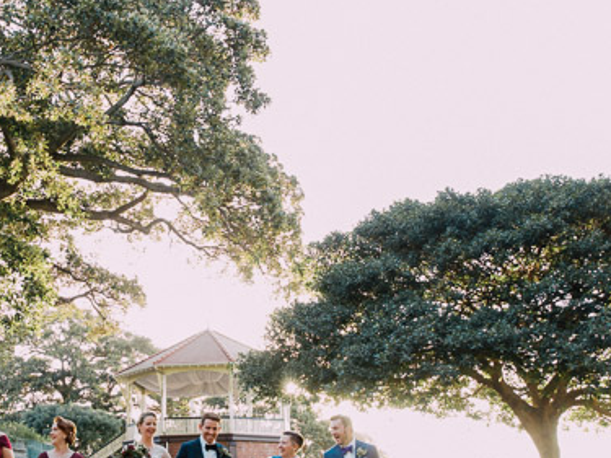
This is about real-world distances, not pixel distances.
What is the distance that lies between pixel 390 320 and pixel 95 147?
853 cm

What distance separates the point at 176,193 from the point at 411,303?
22.3 ft

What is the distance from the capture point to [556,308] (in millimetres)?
16139

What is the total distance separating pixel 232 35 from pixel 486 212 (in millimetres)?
7394

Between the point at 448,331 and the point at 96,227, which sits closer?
the point at 448,331

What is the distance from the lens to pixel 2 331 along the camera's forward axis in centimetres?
1996

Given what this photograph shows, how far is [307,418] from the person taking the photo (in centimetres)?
3549

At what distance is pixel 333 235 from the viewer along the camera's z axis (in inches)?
748

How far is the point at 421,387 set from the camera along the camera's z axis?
18007 mm

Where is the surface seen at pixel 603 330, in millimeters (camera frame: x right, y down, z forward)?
(5629, 1990, 14615)

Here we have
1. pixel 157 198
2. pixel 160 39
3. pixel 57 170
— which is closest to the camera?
pixel 160 39

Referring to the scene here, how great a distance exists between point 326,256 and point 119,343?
25.0 m

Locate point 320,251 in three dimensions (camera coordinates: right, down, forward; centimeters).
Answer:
(34, 62, 1905)

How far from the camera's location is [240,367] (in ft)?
64.4

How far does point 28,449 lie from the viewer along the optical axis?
2654 cm

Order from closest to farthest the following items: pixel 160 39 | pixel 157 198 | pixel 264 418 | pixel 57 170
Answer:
pixel 160 39 → pixel 57 170 → pixel 157 198 → pixel 264 418

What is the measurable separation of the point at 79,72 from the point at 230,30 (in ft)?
14.3

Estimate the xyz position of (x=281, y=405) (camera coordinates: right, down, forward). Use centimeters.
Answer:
(-106, 753, 2993)

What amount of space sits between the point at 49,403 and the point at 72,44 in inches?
1092

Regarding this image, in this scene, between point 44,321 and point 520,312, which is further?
point 44,321

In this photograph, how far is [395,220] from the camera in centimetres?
1814

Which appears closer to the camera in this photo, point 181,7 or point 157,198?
point 181,7

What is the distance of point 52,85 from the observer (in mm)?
13949
